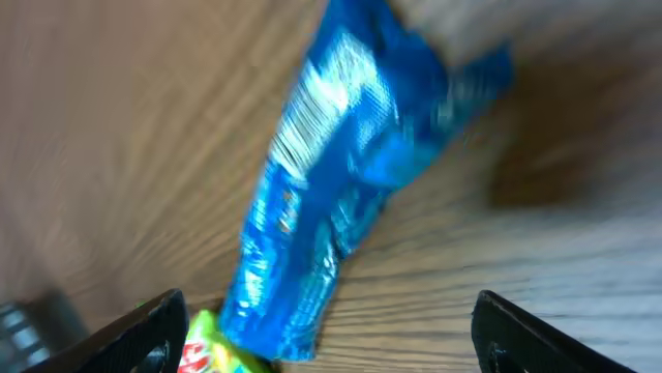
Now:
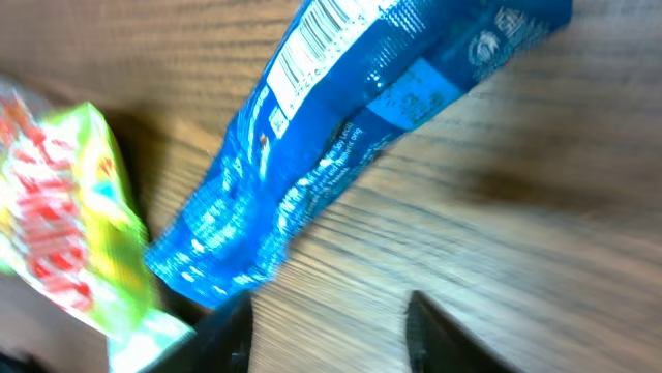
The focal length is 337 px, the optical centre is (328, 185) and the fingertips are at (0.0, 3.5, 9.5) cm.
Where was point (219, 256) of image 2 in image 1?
out of view
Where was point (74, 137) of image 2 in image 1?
[202, 337]
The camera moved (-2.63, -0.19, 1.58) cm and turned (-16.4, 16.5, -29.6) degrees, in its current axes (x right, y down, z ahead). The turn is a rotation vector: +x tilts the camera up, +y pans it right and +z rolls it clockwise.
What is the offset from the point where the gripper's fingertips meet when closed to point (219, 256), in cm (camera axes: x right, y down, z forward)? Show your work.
Match in image 1: out of view, so can't triangulate
Depth ~ 13.8 cm
Right of the camera = (x - centre x) * depth / focal length = (219 - 328) * 13.8 / 337 = -4.5 cm
Down from the camera = (y - centre y) * depth / focal length = (256 - 185) * 13.8 / 337 = 2.9 cm
From the fingertips = (right, down, depth) - fingertips = (-4.5, 2.9, 13.8) - (0.0, 3.5, 9.5) = (-4.5, -0.6, 4.3) cm
Between the fingers? no
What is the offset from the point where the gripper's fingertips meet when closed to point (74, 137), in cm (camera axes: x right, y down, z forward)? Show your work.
Match in image 1: (202, 337)
Lens distortion: small
With the camera's turn undone = (202, 337) rotated by (16.4, -16.5, 29.6) degrees = (44, 136)
Parallax in x = 44 - 74 = -30 px
Pixels from centre = 44 - 328 = -284 px
Depth = (focal length * move right - pixels from centre * move ahead) / parallax = (337 * (-2.63) - (-284) * 1.58) / (-30) = (-886.31 - (-448.72)) / (-30) = -437.59 / (-30) = 14.6 cm
Right of the camera = (x - centre x) * depth / focal length = (74 - 328) * 14.6 / 337 = -11.0 cm
Down from the camera = (y - centre y) * depth / focal length = (137 - 185) * 14.6 / 337 = -2.1 cm
From the fingertips = (right, down, depth) - fingertips = (-11.0, -2.1, 14.6) - (0.0, 3.5, 9.5) = (-11.0, -5.6, 5.1) cm
Between the fingers? no
